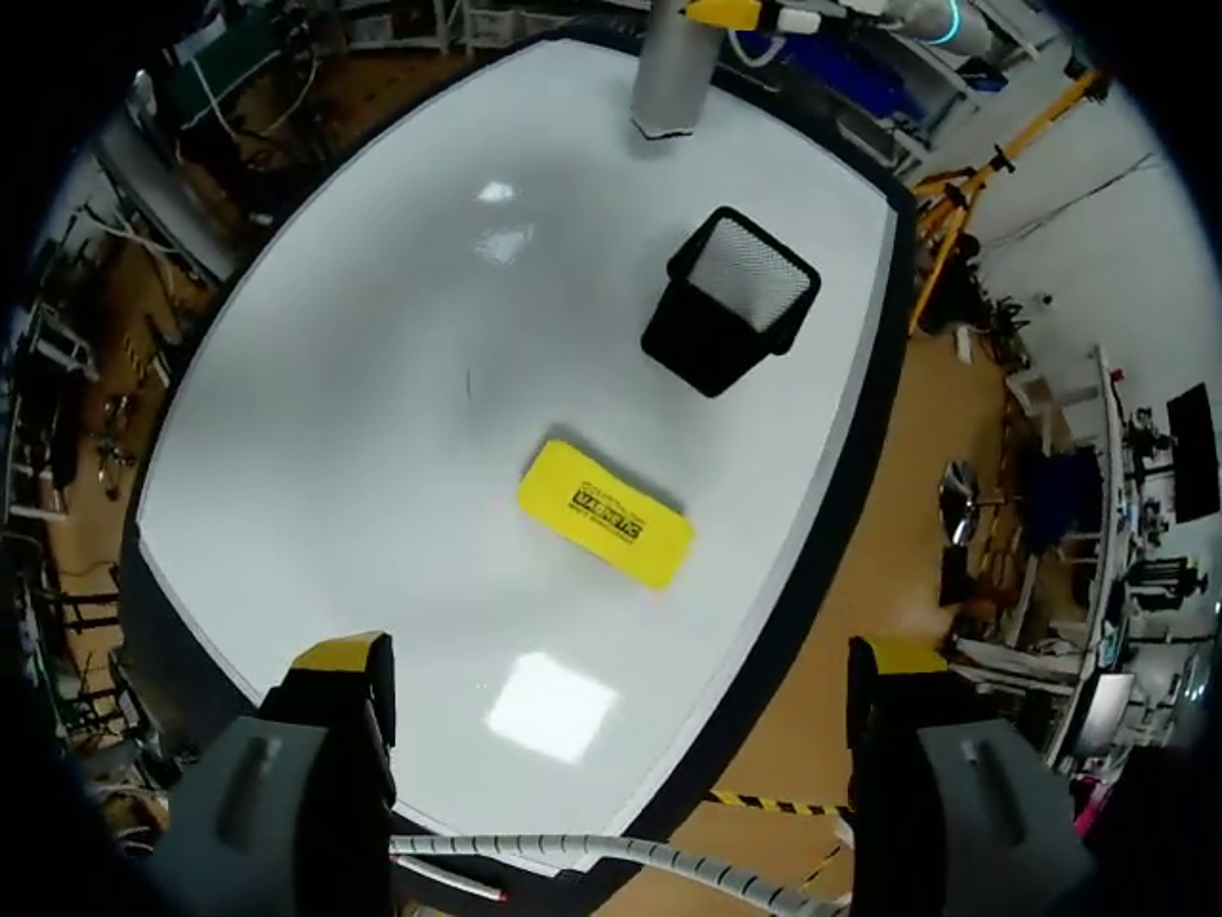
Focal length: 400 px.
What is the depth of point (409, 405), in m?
0.26
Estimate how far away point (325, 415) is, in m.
0.25
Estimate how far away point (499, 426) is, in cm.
26.6
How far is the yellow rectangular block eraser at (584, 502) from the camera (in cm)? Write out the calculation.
Actual size ≈ 10.9 cm
Endpoints: (531, 468), (681, 563)
Size in pixels = √((681 - 531)² + (563 - 468)²) = 178 px
Depth = focal length · actual size / size in pixels = 400 · 10.9 / 178 = 24.5 cm
